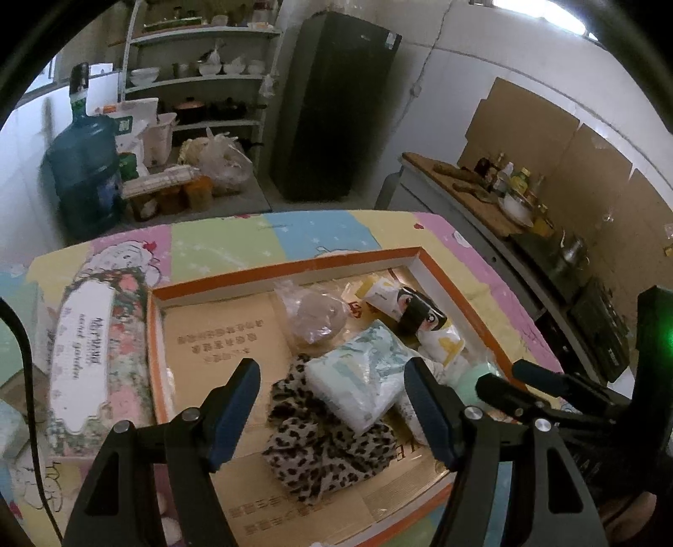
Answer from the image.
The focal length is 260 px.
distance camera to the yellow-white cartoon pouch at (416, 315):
9 inches.
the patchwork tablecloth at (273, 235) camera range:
12 inches.
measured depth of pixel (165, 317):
7 inches.
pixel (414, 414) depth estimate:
7 inches.
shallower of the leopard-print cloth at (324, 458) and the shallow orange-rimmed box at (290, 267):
The leopard-print cloth.
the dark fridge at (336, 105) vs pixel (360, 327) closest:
Pixel (360, 327).
